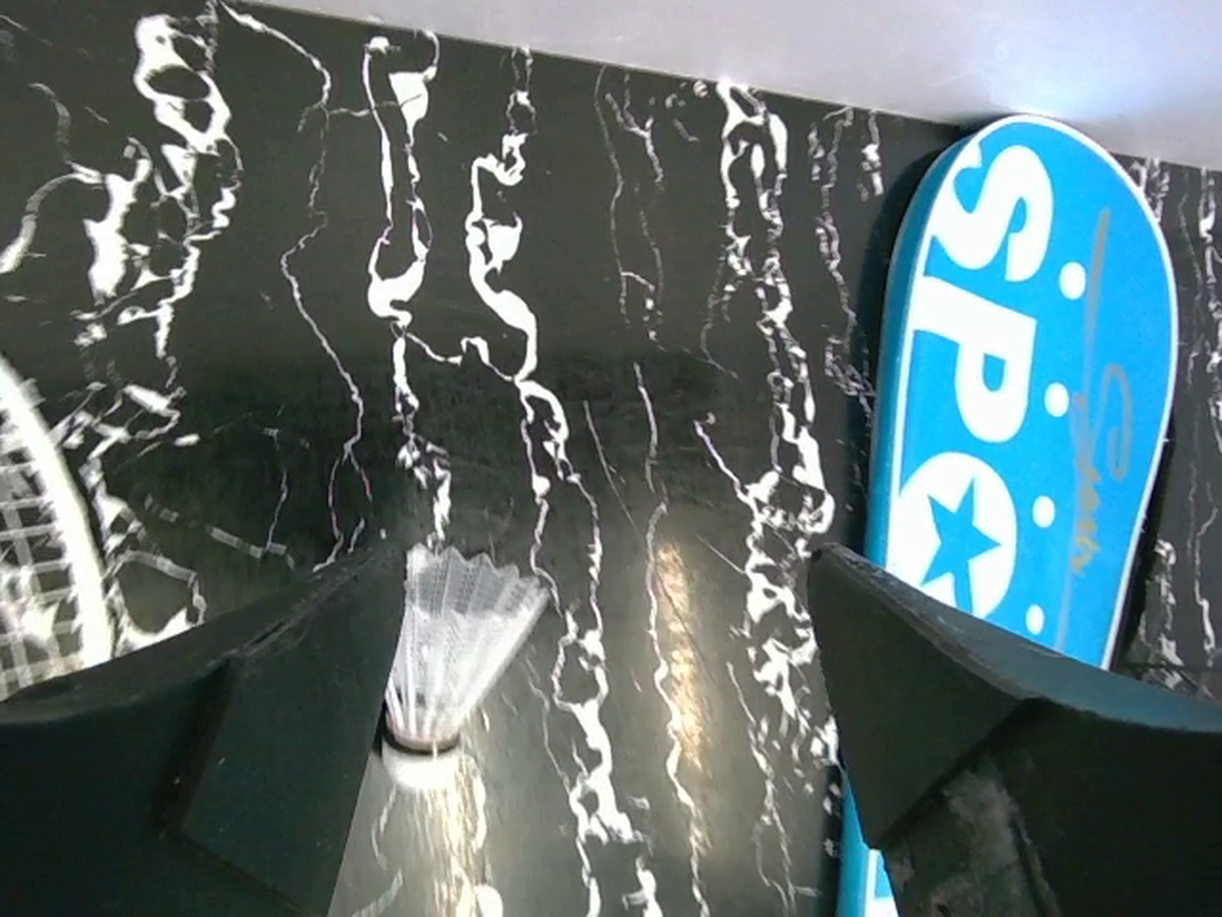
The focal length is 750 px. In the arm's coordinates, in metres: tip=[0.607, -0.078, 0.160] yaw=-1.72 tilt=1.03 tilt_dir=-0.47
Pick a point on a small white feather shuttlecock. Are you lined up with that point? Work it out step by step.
Small white feather shuttlecock: at (472, 610)
Going straight down, the gripper lands at: (422, 544)
Gap right in the picture ≈ 0.020 m
Gap up in the picture ≈ -0.025 m
Picture right, in the arm's axes = (cos(yaw), sin(yaw)) = (cos(-1.72), sin(-1.72)) = (-0.149, -0.989)
Picture up, in the arm's axes = (-sin(yaw), cos(yaw)) = (0.989, -0.149)
Move = gap right * picture right + gap up * picture up = 0.020 * (-0.149, -0.989) + (-0.025) * (0.989, -0.149) = (-0.028, -0.016) m
Target = tip + move = (0.607, -0.078) + (-0.028, -0.016) = (0.579, -0.094) m
Length of the move = sqrt((-0.028)^2 + (-0.016)^2) = 0.032 m
Lined up (within 0.02 m)? 0.032 >= 0.02, so no
